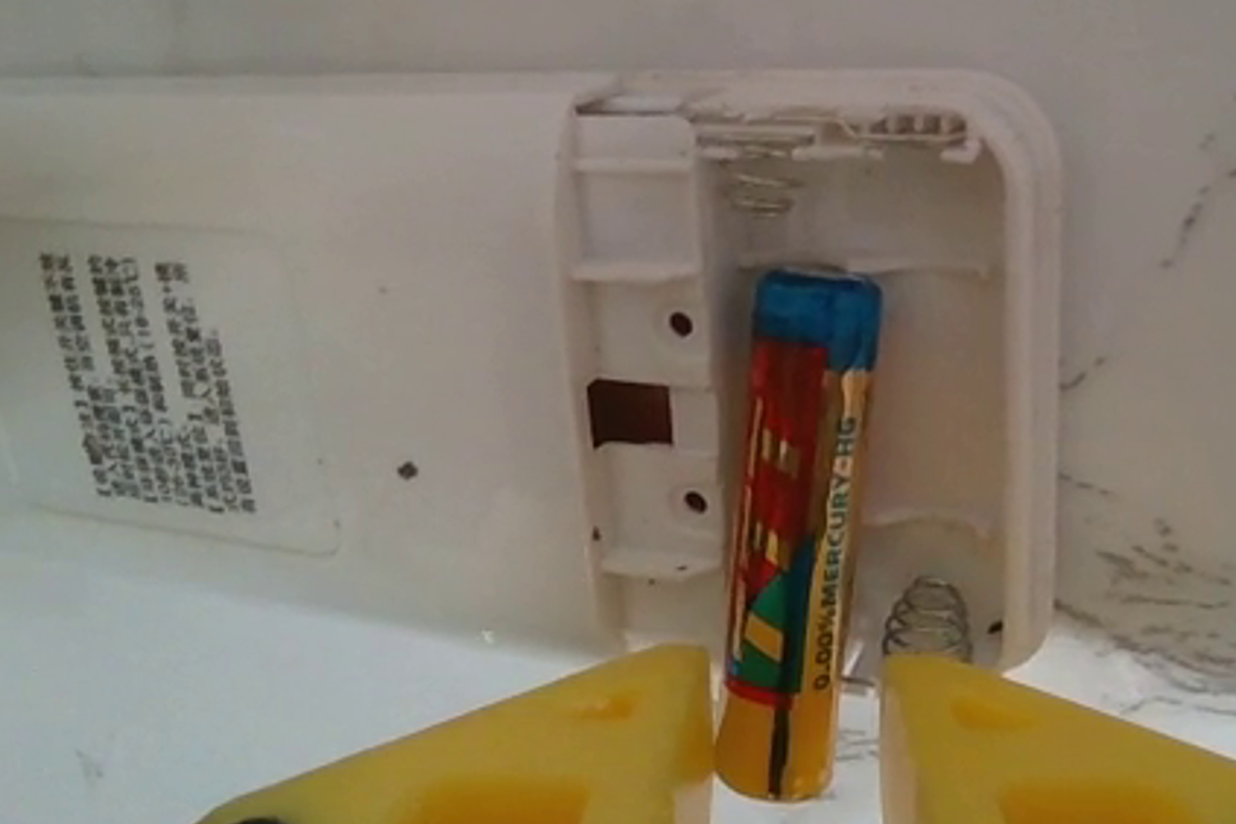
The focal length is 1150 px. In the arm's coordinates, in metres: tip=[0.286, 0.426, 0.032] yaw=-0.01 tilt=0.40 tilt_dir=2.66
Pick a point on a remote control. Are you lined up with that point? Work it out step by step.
Remote control: at (384, 284)
Spot straight below the gripper: (806, 695)
Offset right in the picture ≈ -0.035 m
Offset up in the picture ≈ 0.033 m
Picture right, in the arm's axes = (cos(yaw), sin(yaw)) = (cos(-0.01), sin(-0.01)) = (1.000, -0.010)
Picture up, in the arm's axes = (-sin(yaw), cos(yaw)) = (0.010, 1.000)
Move = offset right × picture right + offset up × picture up = -0.035 × (1.000, -0.010) + 0.033 × (0.010, 1.000) = (-0.035, 0.033) m
Goal = tip + move = (0.286, 0.426) + (-0.035, 0.033) = (0.251, 0.459) m
Length of the move = √((-0.035)² + 0.033²) = 0.048 m
Lined up (within 0.02 m)? 0.048 ≥ 0.02, so no
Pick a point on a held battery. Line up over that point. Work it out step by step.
Held battery: at (796, 486)
Spot straight below the gripper: (806, 695)
Offset right in the picture ≈ -0.001 m
Offset up in the picture ≈ 0.017 m
Picture right, in the arm's axes = (cos(yaw), sin(yaw)) = (cos(-0.01), sin(-0.01)) = (1.000, -0.010)
Picture up, in the arm's axes = (-sin(yaw), cos(yaw)) = (0.010, 1.000)
Move = offset right × picture right + offset up × picture up = -0.001 × (1.000, -0.010) + 0.017 × (0.010, 1.000) = (-0.001, 0.017) m
Goal = tip + move = (0.286, 0.426) + (-0.001, 0.017) = (0.285, 0.443) m
Length of the move = √((-0.001)² + 0.017²) = 0.017 m
Already lined up (within 0.02 m)? 0.017 < 0.02, so yes
